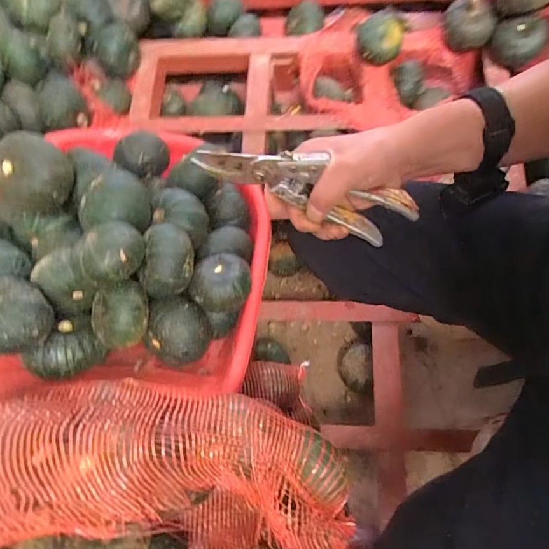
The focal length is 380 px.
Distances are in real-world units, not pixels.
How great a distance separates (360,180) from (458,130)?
0.339 feet

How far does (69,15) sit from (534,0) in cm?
99.3

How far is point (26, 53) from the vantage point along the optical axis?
89.9cm

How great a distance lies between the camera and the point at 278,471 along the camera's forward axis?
366mm

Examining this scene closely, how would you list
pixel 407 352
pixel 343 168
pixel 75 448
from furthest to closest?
pixel 407 352
pixel 75 448
pixel 343 168

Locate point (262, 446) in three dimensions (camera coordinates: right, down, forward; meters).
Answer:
(-0.012, 0.178, 0.376)

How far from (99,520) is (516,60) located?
1123 millimetres

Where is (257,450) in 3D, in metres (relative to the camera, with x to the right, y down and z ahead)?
(-0.017, 0.182, 0.375)

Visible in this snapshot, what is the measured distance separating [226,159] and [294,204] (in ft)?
0.229

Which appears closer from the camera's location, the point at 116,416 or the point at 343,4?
the point at 116,416

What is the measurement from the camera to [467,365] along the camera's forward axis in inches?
29.99

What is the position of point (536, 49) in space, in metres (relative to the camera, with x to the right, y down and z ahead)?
(0.578, -0.487, 0.856)

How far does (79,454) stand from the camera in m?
0.344

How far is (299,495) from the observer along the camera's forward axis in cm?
36.0

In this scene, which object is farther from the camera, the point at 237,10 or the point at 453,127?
the point at 237,10

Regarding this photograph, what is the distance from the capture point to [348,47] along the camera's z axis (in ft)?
3.368

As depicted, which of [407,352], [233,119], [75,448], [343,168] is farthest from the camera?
[233,119]

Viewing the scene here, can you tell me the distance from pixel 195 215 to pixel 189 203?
0.83 inches

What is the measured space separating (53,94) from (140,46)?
0.229m

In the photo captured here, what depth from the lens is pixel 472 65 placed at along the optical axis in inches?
35.21

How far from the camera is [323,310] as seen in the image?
0.722m

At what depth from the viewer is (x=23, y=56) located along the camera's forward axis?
2.943 ft

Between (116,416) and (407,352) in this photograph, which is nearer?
(116,416)
